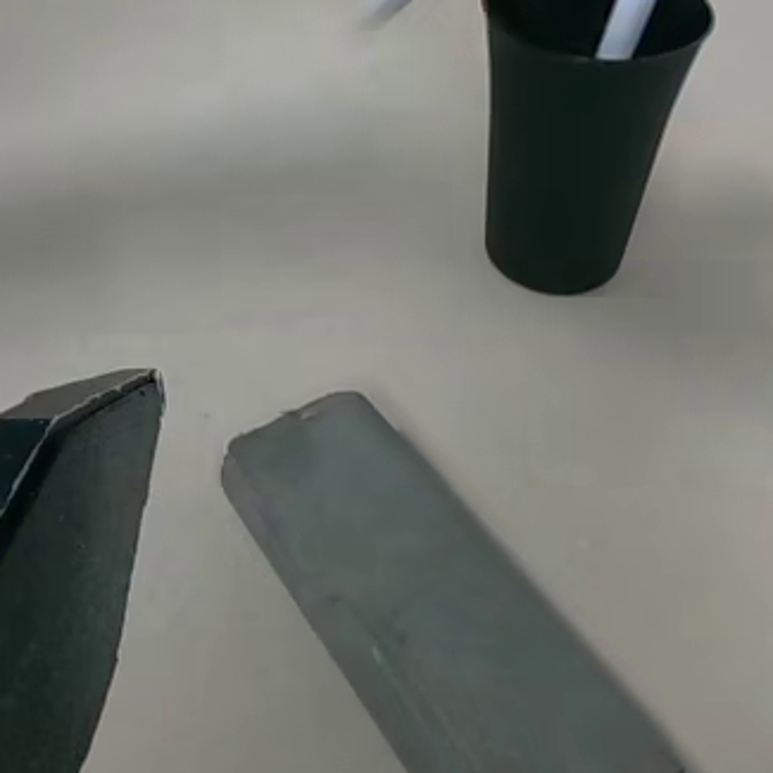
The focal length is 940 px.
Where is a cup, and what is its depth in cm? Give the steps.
Location: (574, 141)
Endpoints: (487, 87), (655, 153)
Apparent size = √((655 − 487)² + (153 − 87)²) = 180 px
Physical size ≈ 6.6 cm
Depth = focal length × physical size / apparent size = 940 × 6.6 / 180 = 34.5 cm
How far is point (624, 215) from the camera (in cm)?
35.8
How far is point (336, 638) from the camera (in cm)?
26.1
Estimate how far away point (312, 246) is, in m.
0.387
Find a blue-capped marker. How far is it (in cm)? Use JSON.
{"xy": [633, 10], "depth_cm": 33.0}
